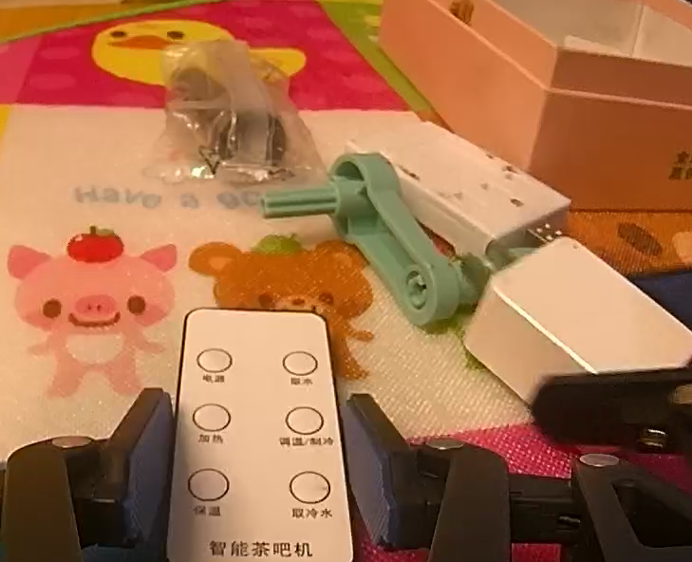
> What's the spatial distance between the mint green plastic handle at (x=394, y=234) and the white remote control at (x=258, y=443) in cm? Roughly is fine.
In the real scene, the mint green plastic handle at (x=394, y=234) and the white remote control at (x=258, y=443) are separated by 9 cm, point to point.
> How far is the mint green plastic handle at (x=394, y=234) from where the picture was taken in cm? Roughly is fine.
As far as I can tell, the mint green plastic handle at (x=394, y=234) is 22 cm from the camera.
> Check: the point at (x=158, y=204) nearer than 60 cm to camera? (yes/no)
Yes
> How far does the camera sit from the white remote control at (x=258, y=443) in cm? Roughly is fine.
Along the camera's viewing axis, the white remote control at (x=258, y=443) is 14 cm out.
